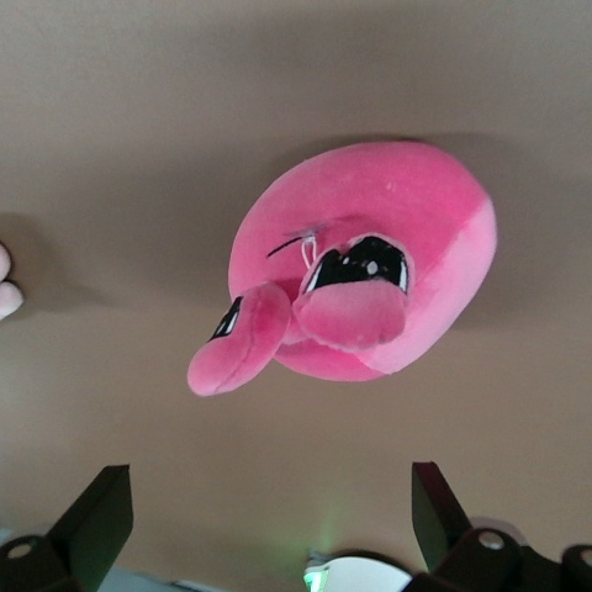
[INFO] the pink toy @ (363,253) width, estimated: 16.1cm
